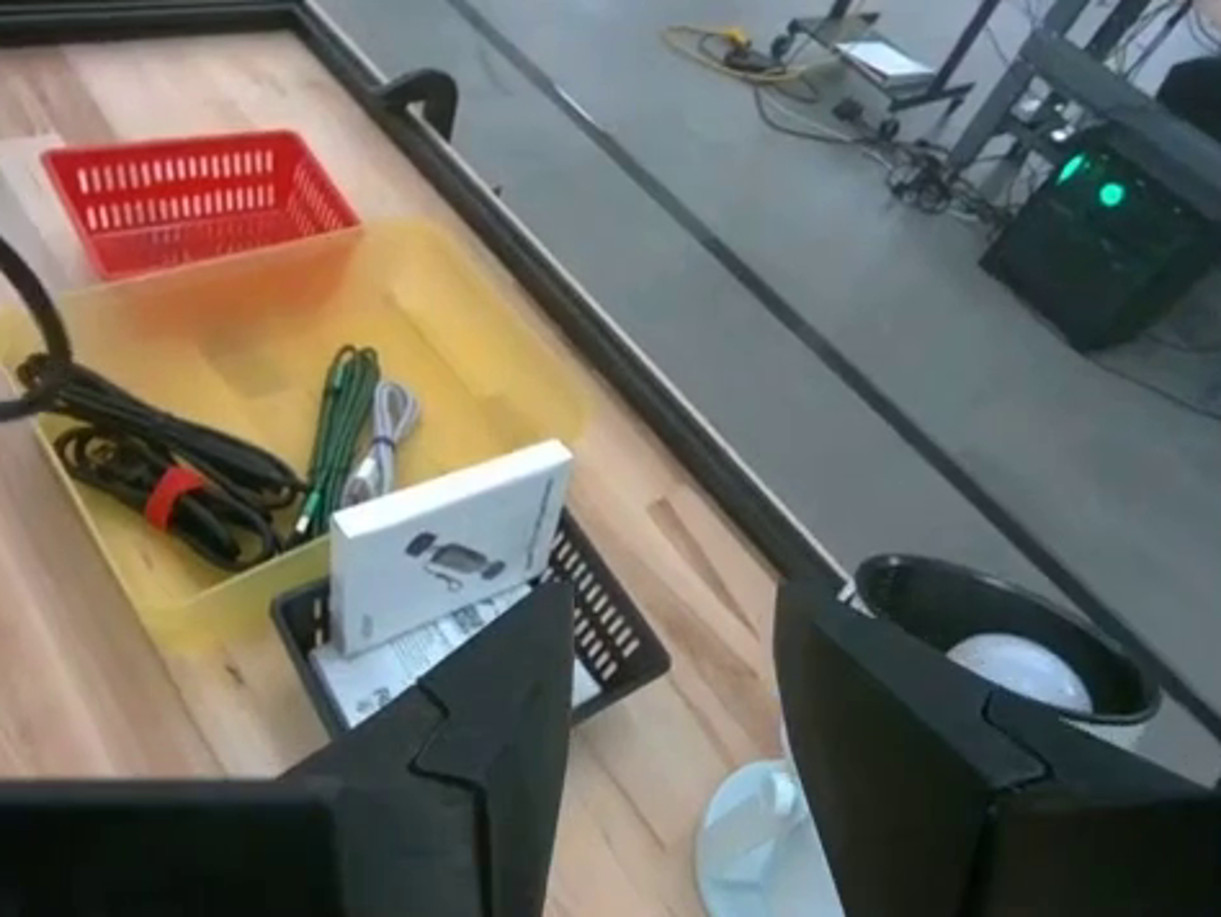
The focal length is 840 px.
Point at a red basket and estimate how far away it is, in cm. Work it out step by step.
Pixel: (179, 202)
Edges: (72, 217), (319, 163)
Size in pixels = sqrt((319 - 72)^2 + (217 - 163)^2) = 253 px
Real size: about 15.2 cm
Distance = focal length * real size / size in pixels = 840 * 15.2 / 253 = 50.5 cm
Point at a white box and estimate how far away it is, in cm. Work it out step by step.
Pixel: (436, 544)
Edges: (334, 588), (564, 491)
Size in pixels = sqrt((564 - 334)^2 + (588 - 491)^2) = 250 px
Real size: about 11.8 cm
Distance = focal length * real size / size in pixels = 840 * 11.8 / 250 = 39.6 cm
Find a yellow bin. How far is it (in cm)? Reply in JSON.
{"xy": [220, 333], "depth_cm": 49.3}
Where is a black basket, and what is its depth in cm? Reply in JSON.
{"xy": [622, 652], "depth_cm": 42.6}
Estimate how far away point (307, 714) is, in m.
0.392
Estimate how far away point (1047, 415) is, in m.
2.330
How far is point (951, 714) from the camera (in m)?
0.069
